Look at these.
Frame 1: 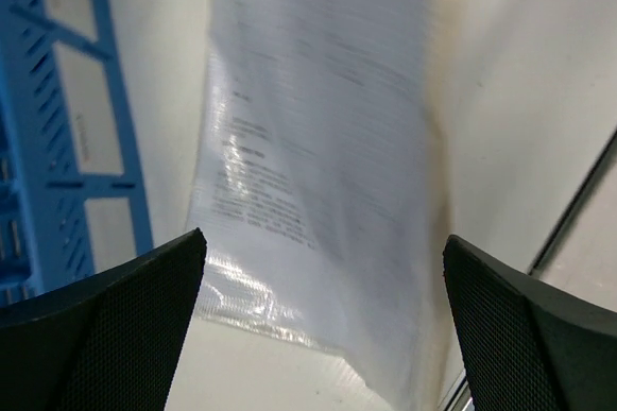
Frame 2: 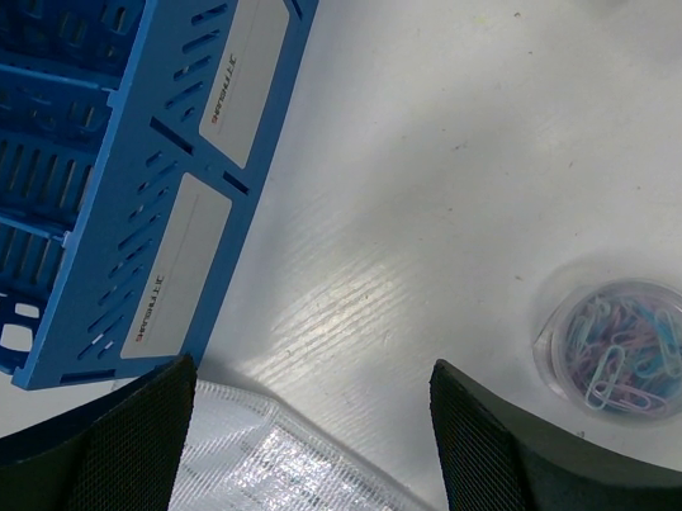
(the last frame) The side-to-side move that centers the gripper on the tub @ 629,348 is 5.0 in right.
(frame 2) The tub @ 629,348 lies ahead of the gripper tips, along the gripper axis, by 1.4 in.
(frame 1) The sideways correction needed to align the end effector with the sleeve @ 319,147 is 0.5 in left.
